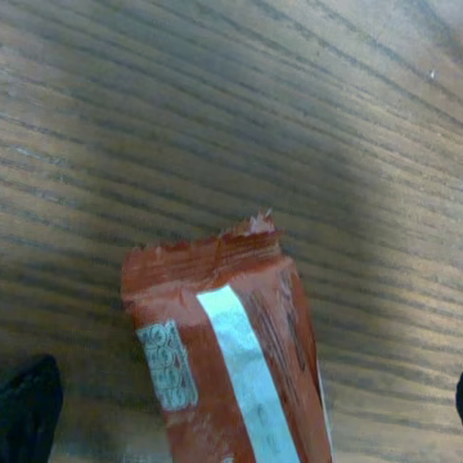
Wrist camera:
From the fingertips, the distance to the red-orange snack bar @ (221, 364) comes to 1.5cm.
